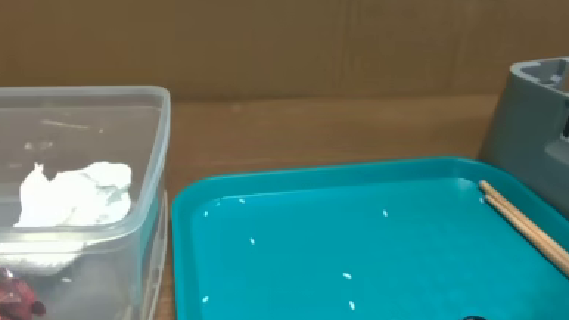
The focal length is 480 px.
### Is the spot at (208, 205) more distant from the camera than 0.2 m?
Yes

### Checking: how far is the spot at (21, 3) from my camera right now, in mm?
528 mm

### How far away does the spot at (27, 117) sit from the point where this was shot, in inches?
14.0 in

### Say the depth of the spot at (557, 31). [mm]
635 mm

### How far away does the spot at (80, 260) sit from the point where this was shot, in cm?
21.9 cm

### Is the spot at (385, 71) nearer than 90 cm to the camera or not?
Yes

